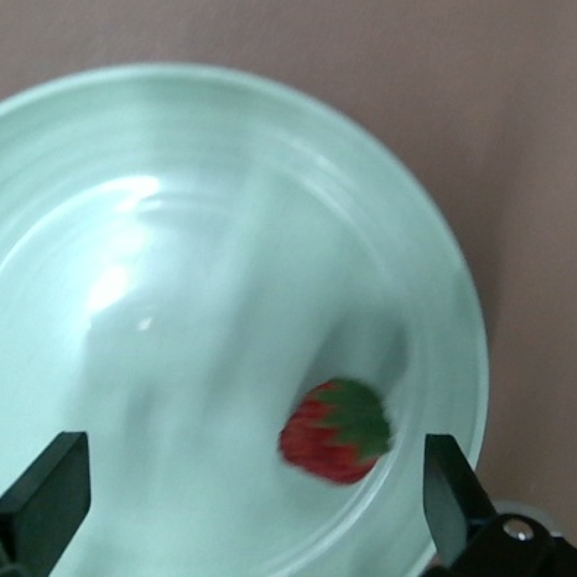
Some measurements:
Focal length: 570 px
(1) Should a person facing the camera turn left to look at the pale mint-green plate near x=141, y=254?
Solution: no
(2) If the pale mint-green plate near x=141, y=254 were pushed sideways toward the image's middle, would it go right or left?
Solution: right
